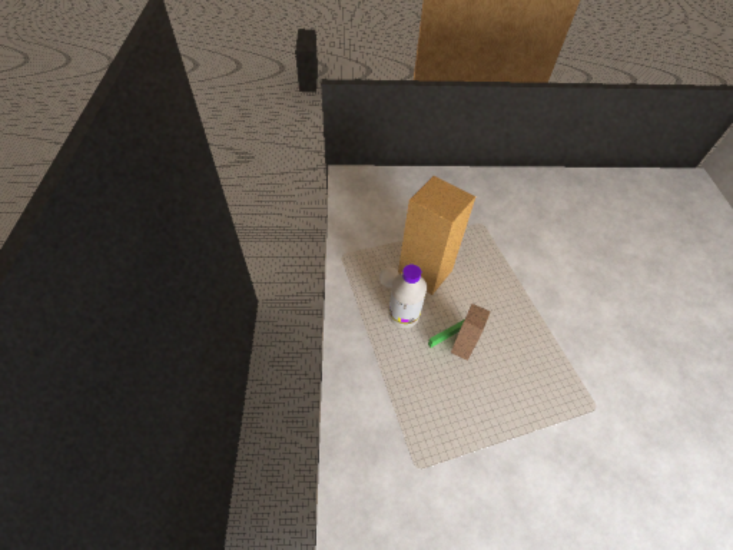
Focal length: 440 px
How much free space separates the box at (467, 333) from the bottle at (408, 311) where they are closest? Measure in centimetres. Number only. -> 7.7
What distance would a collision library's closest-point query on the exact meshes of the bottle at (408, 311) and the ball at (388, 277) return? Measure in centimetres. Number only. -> 2.7
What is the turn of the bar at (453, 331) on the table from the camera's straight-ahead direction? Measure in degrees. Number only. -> 56
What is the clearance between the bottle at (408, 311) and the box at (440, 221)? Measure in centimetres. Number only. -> 4.0
